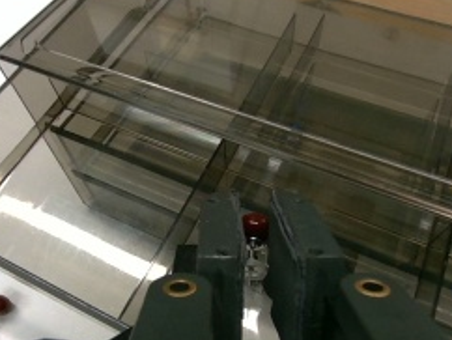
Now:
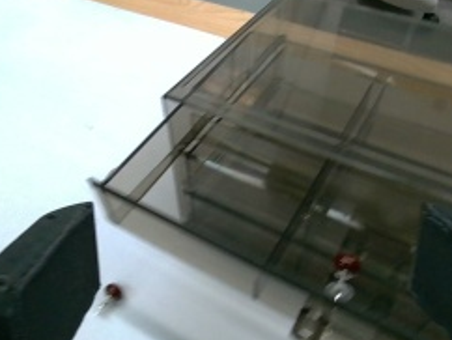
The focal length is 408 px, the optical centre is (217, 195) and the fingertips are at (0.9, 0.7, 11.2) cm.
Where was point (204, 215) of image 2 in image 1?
[109, 200]
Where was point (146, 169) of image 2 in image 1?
out of view
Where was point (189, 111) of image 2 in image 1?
[41, 75]
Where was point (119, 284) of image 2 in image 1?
[5, 295]
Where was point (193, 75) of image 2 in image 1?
[35, 24]
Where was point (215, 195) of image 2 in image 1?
[115, 178]
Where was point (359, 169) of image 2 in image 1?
[261, 150]
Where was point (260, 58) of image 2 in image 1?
out of view
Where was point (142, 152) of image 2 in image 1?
out of view
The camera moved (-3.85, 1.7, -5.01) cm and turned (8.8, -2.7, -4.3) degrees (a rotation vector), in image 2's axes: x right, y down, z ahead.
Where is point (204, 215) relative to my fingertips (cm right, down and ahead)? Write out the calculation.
Match in image 1: (109, 200)
Lens distortion: small
With the camera's turn undone = (109, 200) rotated by (-8.8, 2.7, 4.3) degrees = (126, 255)
Parallax in x = 126 - 204 = -78 px
Pixels from centre = 126 - 217 = -91 px
Depth = (focal length * move right - pixels from centre * move ahead) / parallax = (408 * (-3.85) - (-91) * (-5.01)) / (-78) = (-1570.8 - 455.91) / (-78) = -2026.71 / (-78) = 26.0 cm
Right of the camera = (x - centre x) * depth / focal length = (204 - 217) * 26.0 / 408 = -0.8 cm
Down from the camera = (y - centre y) * depth / focal length = (215 - 195) * 26.0 / 408 = 1.3 cm
From the fingertips = (right, down, depth) - fingertips = (-0.8, 1.3, 26.0) - (0.9, 0.7, 11.2) = (-1.7, 0.6, 14.8) cm
Between the fingers? no
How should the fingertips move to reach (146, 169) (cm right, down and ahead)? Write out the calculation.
Match in image 1: out of view, so can't triangulate
Depth ~ 19.0 cm
Right of the camera = (x - centre x) * depth / focal length = (146 - 217) * 19.0 / 408 = -3.3 cm
Down from the camera = (y - centre y) * depth / focal length = (169 - 195) * 19.0 / 408 = -1.2 cm
From the fingertips = (right, down, depth) - fingertips = (-3.3, -1.2, 19.0) - (0.9, 0.7, 11.2) = (-4.2, -1.9, 7.8) cm
Between the fingers? no
